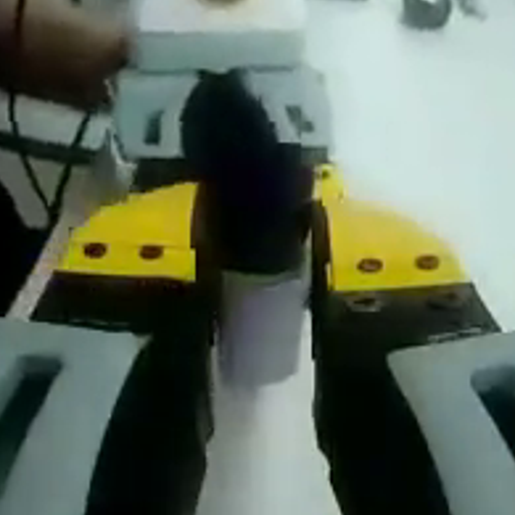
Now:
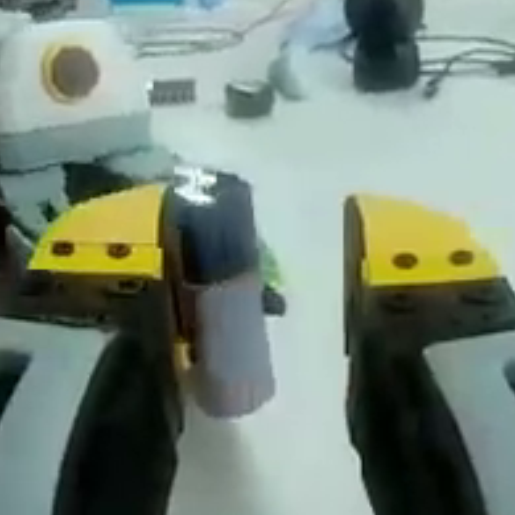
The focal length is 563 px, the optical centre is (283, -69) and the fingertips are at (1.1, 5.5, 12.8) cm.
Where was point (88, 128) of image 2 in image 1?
[229, 37]
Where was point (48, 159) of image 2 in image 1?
[184, 64]
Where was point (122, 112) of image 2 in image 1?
[269, 26]
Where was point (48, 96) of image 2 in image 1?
[193, 0]
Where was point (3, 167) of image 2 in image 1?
[139, 66]
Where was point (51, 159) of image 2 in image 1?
[187, 64]
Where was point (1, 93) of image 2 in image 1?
out of view
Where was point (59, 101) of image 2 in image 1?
[204, 6]
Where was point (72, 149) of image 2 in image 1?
[209, 57]
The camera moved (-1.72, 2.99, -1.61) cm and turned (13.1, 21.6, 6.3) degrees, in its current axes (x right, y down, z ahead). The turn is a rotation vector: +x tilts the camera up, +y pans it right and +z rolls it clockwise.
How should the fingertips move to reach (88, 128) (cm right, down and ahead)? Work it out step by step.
In image 1: (229, 37)
Lens distortion: too large to triangulate
Depth by eye ≈ 23.3 cm
Right of the camera ≈ -8.8 cm
Down from the camera ≈ 8.9 cm
Offset = (right, down, depth) − fingertips = (-8.8, 8.9, 23.3) − (1.1, 5.5, 12.8) = (-9.9, 3.4, 10.5) cm
Between the fingers? no
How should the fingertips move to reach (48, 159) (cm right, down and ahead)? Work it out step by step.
In image 1: (184, 64)
Lens distortion: too large to triangulate
Depth by eye ≈ 22.1 cm
Right of the camera ≈ -10.5 cm
Down from the camera ≈ 10.2 cm
Offset = (right, down, depth) − fingertips = (-10.5, 10.2, 22.1) − (1.1, 5.5, 12.8) = (-11.6, 4.7, 9.3) cm
Between the fingers? no
